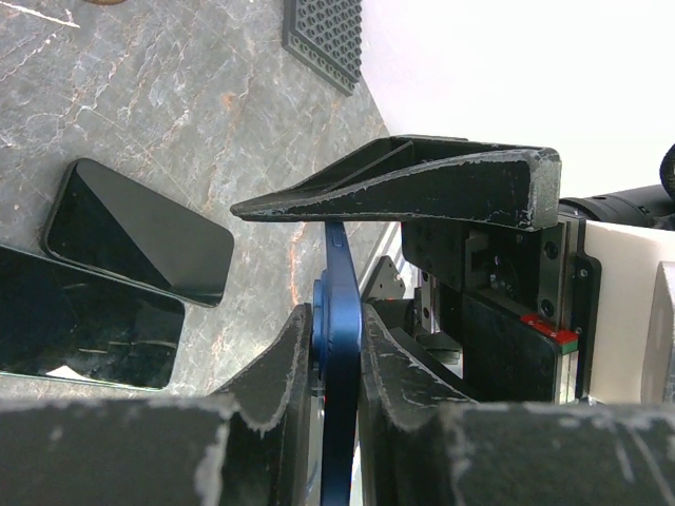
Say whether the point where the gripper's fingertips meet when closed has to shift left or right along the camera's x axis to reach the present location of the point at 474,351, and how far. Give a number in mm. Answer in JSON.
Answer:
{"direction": "right", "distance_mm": 54}

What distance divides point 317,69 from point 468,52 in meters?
0.213

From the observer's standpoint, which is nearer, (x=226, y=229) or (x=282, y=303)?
(x=226, y=229)

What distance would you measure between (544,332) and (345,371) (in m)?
0.079

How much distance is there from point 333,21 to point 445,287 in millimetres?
465

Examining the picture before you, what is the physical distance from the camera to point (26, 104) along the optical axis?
0.291m

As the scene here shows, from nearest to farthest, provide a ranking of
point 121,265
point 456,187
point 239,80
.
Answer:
1. point 456,187
2. point 121,265
3. point 239,80

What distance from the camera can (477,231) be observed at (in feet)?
0.585

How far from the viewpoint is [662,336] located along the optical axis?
105 mm

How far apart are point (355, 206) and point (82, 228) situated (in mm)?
227

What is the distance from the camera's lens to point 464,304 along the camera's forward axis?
0.183m

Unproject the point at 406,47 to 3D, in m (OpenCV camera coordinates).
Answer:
(0.096, -0.286, 0.633)

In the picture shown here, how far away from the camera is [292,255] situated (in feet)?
1.584

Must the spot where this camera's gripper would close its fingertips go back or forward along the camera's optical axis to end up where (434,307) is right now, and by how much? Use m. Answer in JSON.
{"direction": "forward", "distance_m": 0.070}

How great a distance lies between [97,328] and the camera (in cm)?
30.8

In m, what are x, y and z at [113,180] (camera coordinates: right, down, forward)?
(-0.159, -0.051, 0.326)

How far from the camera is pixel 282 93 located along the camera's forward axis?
0.495m

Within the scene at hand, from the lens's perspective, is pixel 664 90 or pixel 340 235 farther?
pixel 664 90

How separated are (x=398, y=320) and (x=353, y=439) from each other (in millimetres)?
429

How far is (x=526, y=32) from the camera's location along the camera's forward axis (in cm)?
55.9

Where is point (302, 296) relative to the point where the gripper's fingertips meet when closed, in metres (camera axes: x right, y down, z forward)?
(-0.039, 0.028, 0.340)

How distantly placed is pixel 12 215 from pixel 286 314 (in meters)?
0.253

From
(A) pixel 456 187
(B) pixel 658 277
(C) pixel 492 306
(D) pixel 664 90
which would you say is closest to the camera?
(B) pixel 658 277

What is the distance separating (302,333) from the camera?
0.111 m

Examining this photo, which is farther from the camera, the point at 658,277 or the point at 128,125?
the point at 128,125

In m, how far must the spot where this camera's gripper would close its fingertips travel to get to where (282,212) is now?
0.047

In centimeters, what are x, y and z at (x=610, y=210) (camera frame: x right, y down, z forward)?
(11.2, -1.8, 18.4)
